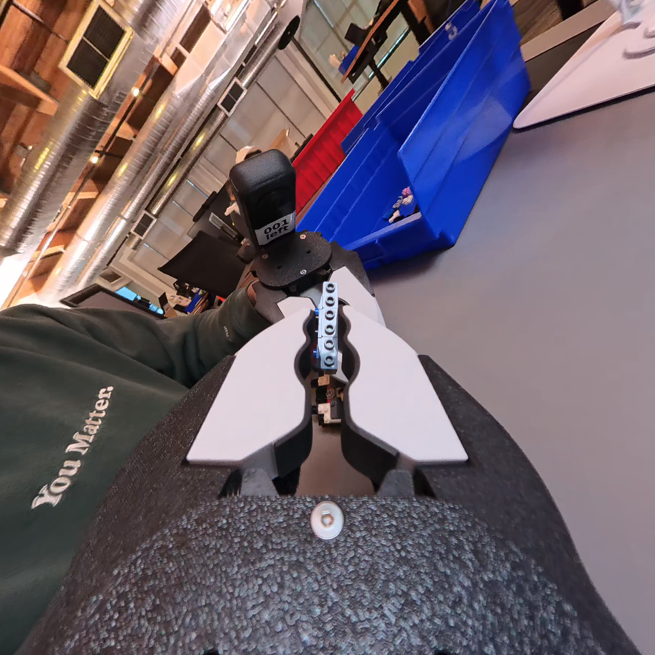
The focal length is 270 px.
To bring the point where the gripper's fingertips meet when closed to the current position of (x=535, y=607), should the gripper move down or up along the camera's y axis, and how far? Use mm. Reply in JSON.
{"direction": "down", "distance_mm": 49}

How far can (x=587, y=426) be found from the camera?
117mm

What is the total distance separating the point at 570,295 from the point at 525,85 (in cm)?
33.3

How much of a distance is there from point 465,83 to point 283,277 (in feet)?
0.809

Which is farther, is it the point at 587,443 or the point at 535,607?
the point at 587,443

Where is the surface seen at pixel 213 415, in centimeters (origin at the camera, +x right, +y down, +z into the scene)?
(-3.1, 2.4, 7.4)

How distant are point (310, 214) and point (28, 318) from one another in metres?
0.379

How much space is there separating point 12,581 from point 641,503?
0.354 metres

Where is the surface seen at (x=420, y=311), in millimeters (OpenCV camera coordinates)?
(82, -14, 244)

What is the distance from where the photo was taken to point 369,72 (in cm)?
482.8

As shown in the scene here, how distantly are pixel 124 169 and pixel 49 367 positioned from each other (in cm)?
590.3

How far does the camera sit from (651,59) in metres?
0.211

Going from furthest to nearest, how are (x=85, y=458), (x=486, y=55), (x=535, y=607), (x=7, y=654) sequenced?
(x=486, y=55)
(x=85, y=458)
(x=7, y=654)
(x=535, y=607)

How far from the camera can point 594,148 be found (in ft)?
0.675

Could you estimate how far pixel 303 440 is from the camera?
0.236 ft

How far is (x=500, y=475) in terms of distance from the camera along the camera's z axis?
60 millimetres

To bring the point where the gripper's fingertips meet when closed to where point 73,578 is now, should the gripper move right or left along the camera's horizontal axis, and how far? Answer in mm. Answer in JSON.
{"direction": "left", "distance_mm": 43}

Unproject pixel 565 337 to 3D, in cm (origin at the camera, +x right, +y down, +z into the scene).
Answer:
(12.5, 0.5, 14.4)

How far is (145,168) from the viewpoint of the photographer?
4851mm

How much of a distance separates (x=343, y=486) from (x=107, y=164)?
248.01 inches

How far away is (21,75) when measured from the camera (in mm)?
2822

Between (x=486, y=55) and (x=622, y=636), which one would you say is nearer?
(x=622, y=636)

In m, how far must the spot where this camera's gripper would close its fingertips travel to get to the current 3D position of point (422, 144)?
0.178

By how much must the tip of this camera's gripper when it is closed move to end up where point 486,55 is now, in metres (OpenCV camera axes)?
(0.157, -0.261, 0.127)

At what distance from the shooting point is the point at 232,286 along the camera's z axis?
1270 millimetres

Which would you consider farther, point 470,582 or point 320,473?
point 320,473

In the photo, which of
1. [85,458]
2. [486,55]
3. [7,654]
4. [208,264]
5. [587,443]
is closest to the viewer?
[587,443]
